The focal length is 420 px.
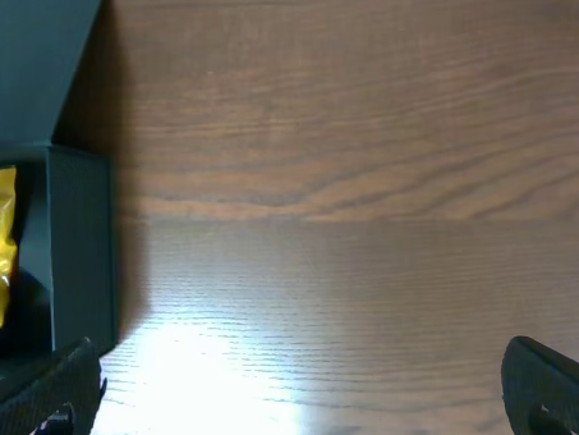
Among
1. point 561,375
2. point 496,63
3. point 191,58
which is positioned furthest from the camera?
point 191,58

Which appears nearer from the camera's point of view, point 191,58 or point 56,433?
point 56,433

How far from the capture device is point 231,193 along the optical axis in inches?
14.66

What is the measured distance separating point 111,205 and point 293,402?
0.244 metres

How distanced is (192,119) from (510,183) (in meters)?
0.279

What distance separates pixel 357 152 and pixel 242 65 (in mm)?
128

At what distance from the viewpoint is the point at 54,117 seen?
31.8 cm

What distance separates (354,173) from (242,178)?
0.099 m

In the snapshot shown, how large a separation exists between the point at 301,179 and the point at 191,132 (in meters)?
0.109

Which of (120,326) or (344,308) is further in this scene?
(120,326)

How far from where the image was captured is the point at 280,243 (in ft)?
1.203

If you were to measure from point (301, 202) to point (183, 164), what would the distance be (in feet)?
0.371

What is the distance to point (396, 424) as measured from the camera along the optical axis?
35.5 centimetres

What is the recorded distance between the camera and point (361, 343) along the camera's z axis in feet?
1.175

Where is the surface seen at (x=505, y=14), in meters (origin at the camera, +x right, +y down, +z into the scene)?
(0.178, -0.167, 0.335)

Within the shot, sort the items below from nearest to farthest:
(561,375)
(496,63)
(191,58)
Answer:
(561,375) → (496,63) → (191,58)

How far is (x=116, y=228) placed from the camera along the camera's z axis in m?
0.389

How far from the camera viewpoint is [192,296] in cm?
38.0

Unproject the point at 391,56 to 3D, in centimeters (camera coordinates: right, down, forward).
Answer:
(8.7, -13.6, 34.9)

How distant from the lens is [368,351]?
1.172 feet

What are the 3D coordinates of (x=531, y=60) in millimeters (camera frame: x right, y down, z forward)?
(197, -128, 333)

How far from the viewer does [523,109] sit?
0.335 meters

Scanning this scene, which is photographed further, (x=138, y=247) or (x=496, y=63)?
(x=138, y=247)
